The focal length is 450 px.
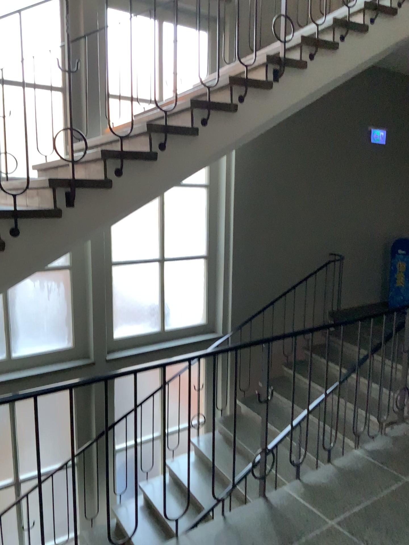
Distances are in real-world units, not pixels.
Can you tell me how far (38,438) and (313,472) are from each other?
2685 mm

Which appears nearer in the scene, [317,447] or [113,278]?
[317,447]

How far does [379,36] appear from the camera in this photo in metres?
3.51

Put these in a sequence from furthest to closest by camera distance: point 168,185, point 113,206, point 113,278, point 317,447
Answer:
point 113,278 → point 317,447 → point 168,185 → point 113,206

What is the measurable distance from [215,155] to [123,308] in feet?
8.27

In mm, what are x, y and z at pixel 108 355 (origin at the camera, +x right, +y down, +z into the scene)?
(-1016, 953, 4855)

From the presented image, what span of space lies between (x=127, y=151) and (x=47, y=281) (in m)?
2.15

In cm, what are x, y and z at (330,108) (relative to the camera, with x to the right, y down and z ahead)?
(109, -136, 391)

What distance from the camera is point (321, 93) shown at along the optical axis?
342 centimetres

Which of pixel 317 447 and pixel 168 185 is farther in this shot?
pixel 317 447

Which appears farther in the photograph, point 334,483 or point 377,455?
point 377,455

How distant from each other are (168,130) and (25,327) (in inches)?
102

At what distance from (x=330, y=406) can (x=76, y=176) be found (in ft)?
9.76

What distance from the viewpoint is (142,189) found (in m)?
2.74

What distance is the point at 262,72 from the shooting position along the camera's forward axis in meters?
3.02

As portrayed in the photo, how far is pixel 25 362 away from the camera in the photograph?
4.34 m

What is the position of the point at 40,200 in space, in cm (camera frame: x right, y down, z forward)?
(-88, -36, 244)

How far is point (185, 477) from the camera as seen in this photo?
4.68 metres

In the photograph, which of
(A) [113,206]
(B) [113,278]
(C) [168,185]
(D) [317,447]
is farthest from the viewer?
(B) [113,278]

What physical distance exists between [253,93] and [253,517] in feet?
8.56

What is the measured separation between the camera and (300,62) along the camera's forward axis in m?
3.20

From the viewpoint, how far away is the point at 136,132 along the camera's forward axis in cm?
277

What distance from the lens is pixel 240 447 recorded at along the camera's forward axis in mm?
4746
